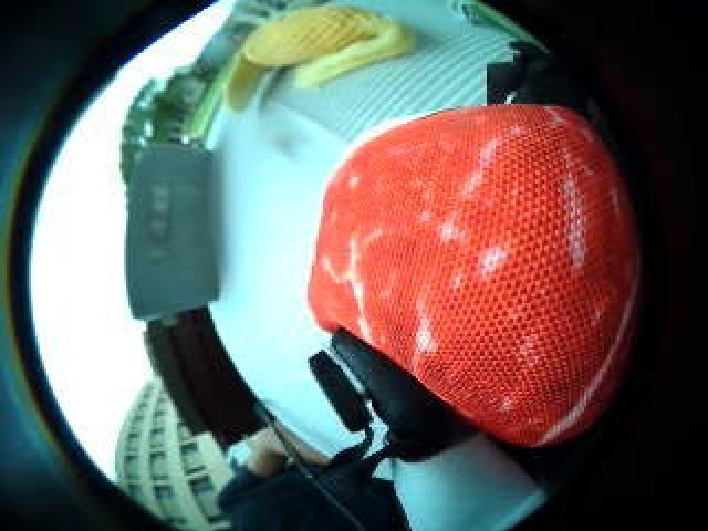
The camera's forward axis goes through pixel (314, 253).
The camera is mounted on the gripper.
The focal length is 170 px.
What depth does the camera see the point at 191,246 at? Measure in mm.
233 mm

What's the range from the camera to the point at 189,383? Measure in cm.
74 cm

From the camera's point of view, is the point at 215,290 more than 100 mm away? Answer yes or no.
Yes

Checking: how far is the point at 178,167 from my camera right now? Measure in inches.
9 in

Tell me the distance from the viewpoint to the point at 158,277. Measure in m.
0.20 m

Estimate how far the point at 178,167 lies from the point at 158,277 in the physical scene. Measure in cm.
19 cm

